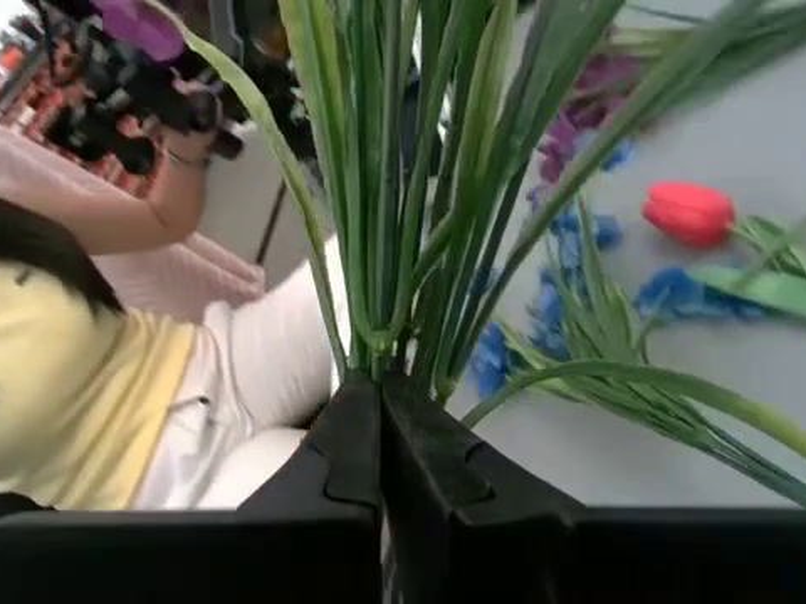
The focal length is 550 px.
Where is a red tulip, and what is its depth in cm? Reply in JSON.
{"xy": [689, 208], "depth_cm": 29.5}
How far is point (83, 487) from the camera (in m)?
0.664
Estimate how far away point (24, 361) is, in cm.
60.6
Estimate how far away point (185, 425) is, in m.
0.690
